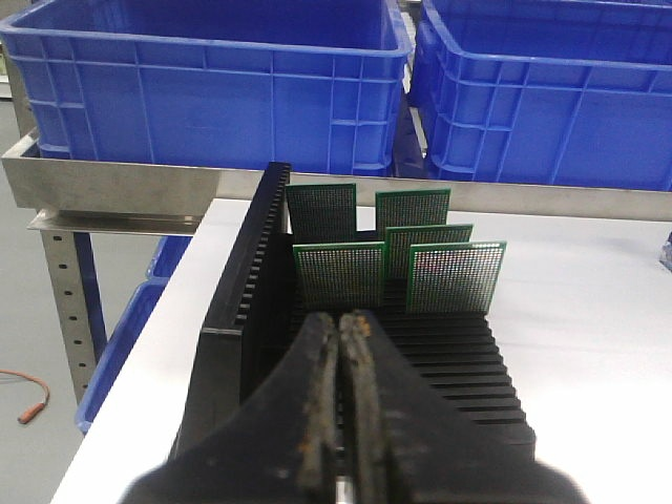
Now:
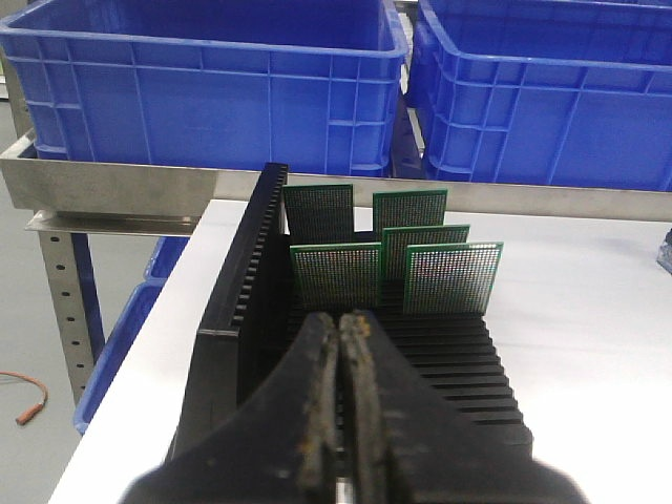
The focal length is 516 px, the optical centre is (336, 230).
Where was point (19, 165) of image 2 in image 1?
[22, 164]
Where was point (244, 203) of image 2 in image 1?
[246, 202]
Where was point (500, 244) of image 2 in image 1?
[503, 243]
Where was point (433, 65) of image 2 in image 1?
[435, 65]
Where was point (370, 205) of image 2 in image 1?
[372, 204]
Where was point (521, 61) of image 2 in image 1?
[524, 60]
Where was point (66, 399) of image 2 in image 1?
[68, 398]
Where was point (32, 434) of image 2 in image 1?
[33, 433]
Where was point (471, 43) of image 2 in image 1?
[475, 43]
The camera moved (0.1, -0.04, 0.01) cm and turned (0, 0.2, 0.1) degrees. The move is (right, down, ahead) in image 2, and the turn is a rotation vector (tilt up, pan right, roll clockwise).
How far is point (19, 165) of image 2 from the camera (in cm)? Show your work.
Same point in image 1: (22, 164)
Lens distortion: small
Corrected for the turn = (22, 164) rotated by (0, -0.2, -0.1) degrees = (19, 164)
Disparity in y = 164 - 165 = -1 px, too small to triangulate
Depth by eye ~ 57.5 cm
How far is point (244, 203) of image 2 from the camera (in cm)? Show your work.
Same point in image 1: (246, 202)
Lens distortion: small
Corrected for the turn = (246, 202) rotated by (0, -0.2, -0.1) degrees = (244, 202)
Disparity in y = 202 - 203 = -1 px, too small to triangulate
Depth by eye ~ 59.5 cm
